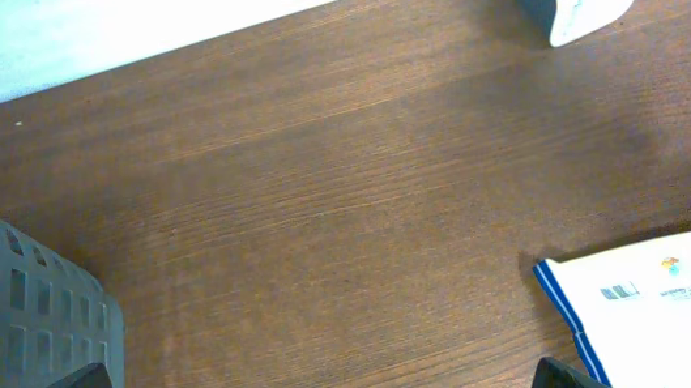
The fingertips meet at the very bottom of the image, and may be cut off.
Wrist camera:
**How far left or right of the fingertips is the barcode at (621, 291), in m? A rough figure will do.**
right by 0.23

**how far ahead along the gripper direction is the barcode at (621, 291)
Measure in m. A rough figure will do.**
0.20

